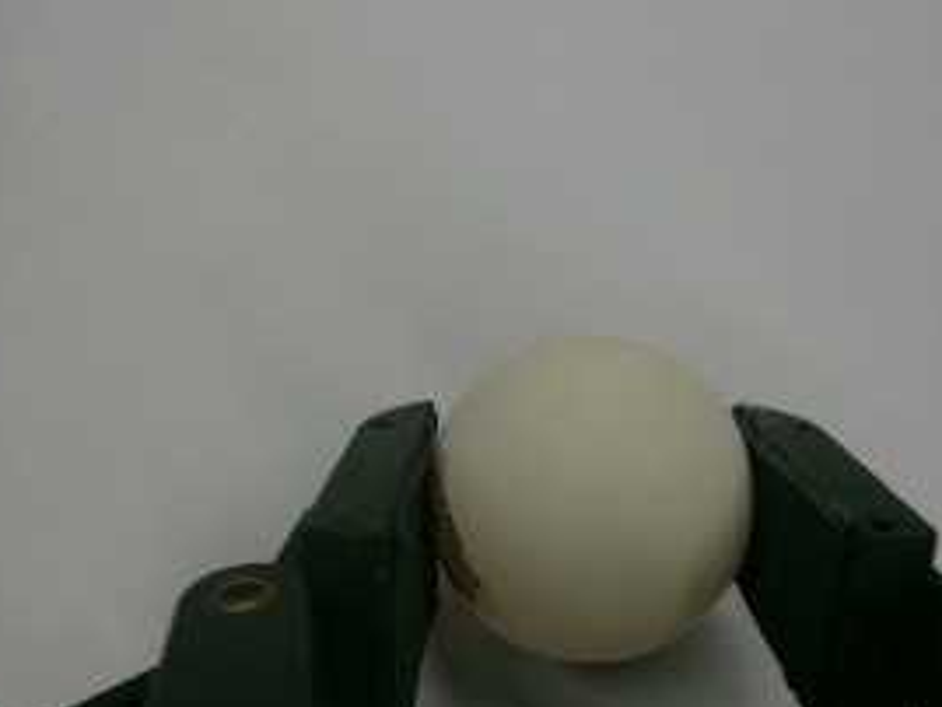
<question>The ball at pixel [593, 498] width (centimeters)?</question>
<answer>3.3 cm</answer>
